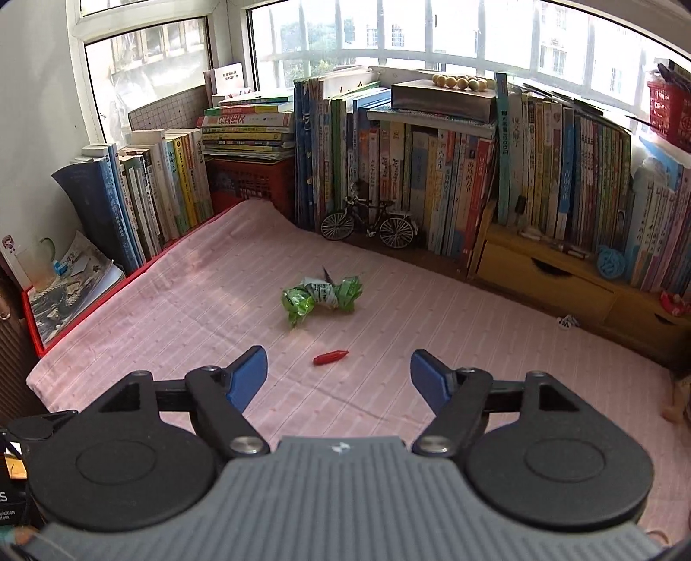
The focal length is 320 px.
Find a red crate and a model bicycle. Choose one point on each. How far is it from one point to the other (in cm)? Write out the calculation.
Red crate: at (233, 182), depth ≈ 68.0 cm
Model bicycle: at (397, 228), depth ≈ 57.5 cm
Gap across the image ≈ 36.7 cm
Depth gap = 68.0 − 57.5 = 10.5 cm
Total distance = √(gap across the image² + depth gap²) = √(36.7² + 10.5²) = 38.2 cm
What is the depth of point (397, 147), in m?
0.499
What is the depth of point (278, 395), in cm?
36.9
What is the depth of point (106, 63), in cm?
48.9
